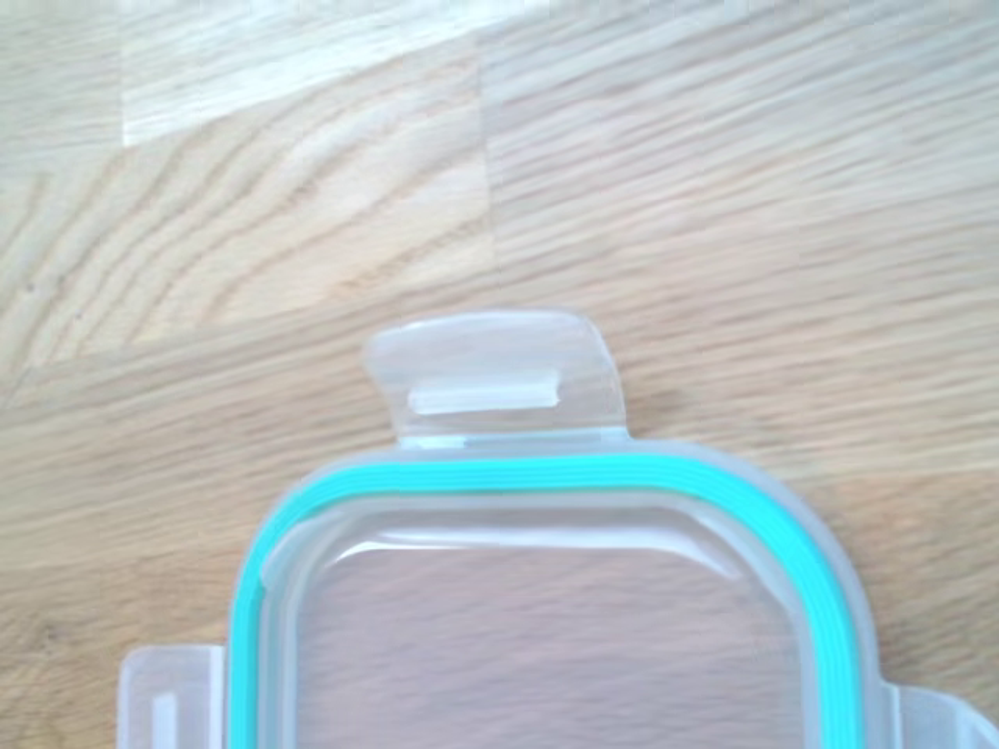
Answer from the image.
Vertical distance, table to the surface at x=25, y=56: 0.0 centimetres.
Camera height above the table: 17.1 centimetres.
